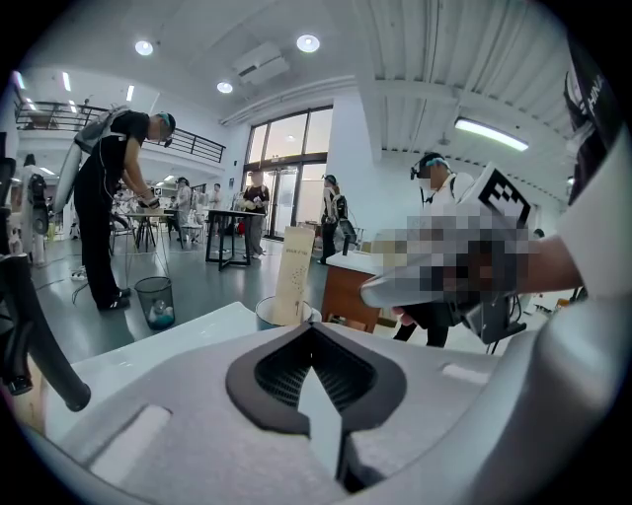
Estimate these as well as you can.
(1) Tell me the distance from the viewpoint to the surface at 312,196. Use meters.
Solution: 4.136 m.
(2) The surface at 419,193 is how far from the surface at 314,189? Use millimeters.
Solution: 2686 mm.
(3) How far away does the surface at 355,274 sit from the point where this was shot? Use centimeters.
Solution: 91.0 cm.
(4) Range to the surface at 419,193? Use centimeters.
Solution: 271.3 cm.
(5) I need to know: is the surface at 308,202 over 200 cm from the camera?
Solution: Yes.
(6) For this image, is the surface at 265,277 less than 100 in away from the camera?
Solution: Yes.
